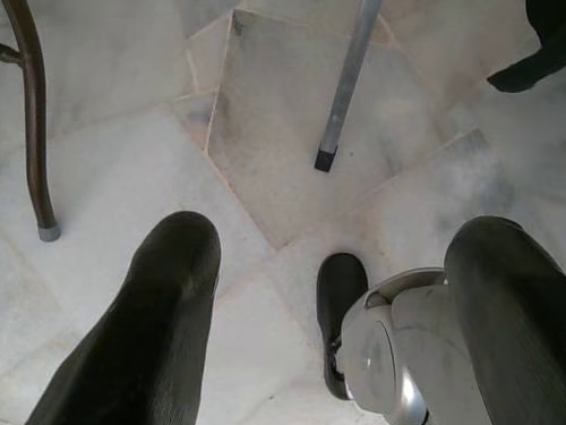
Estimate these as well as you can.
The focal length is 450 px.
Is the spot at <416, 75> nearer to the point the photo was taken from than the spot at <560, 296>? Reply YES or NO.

NO

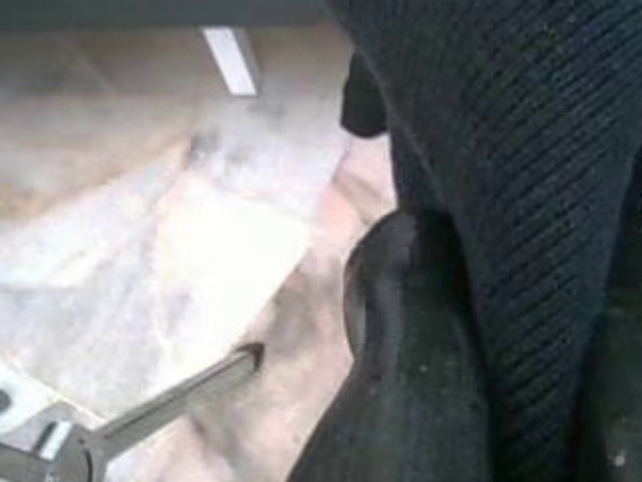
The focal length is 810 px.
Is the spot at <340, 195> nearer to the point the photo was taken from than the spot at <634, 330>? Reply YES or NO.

NO

